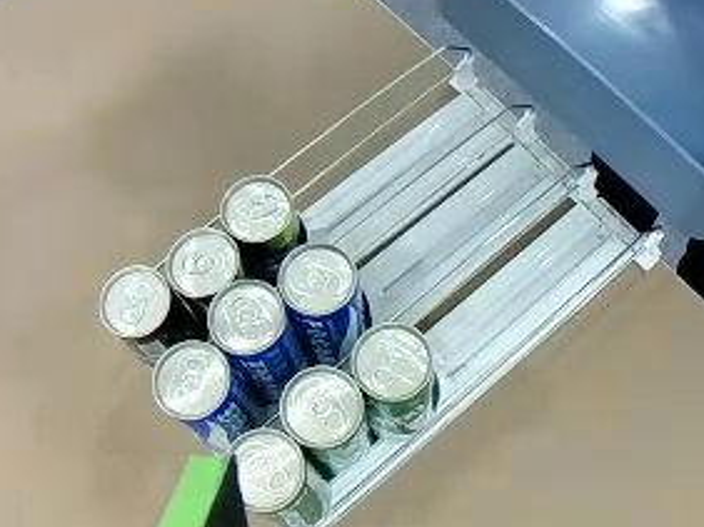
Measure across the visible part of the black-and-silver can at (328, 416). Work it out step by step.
Physical size: about 5.0 cm
Edges: (298, 442), (359, 390)
Apparent size = sqrt((359 - 298)^2 + (442 - 390)^2) = 80 px
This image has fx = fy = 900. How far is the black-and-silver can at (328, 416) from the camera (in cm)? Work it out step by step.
Distance from the camera = focal length * physical size / apparent size = 900 * 5.0 / 80 = 56.2 cm
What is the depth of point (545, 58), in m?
0.51
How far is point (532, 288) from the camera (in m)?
0.72
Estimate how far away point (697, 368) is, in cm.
70.8
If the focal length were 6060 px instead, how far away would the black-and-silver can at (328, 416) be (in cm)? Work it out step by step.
Distance from the camera = focal length * physical size / apparent size = 6060 * 5.0 / 80 = 378.8 cm
